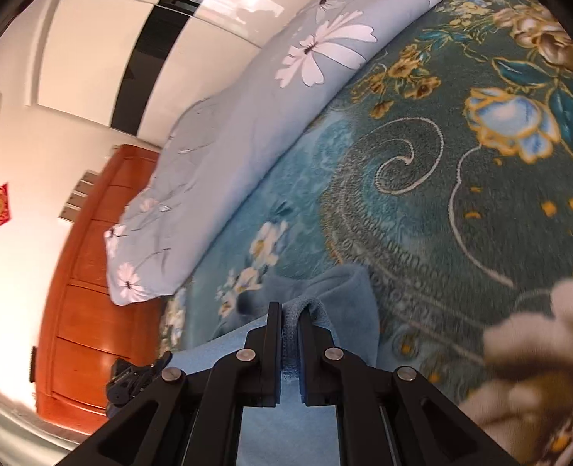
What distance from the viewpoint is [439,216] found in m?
0.134

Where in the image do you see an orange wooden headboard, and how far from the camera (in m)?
(89, 290), 0.773 m

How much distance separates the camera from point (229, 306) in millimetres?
372

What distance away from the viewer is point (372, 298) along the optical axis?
0.503 feet

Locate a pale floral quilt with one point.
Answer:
[223,147]

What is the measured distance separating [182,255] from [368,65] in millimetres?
621

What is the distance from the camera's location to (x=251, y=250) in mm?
361

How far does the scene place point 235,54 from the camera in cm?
116.3

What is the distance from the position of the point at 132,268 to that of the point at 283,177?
714mm

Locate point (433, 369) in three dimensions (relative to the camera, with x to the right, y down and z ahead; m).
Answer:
(0.086, 0.078, 0.101)

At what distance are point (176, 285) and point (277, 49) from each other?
80.7 centimetres

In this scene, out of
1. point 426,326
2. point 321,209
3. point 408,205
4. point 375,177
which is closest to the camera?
point 426,326

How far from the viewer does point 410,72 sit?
184 millimetres

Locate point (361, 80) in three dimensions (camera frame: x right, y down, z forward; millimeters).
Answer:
(100, -204, 255)

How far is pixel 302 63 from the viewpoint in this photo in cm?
29.3

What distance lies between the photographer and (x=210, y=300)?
457 mm

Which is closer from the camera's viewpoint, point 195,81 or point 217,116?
point 217,116

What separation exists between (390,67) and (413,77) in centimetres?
5.0

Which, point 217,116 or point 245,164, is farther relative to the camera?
point 217,116
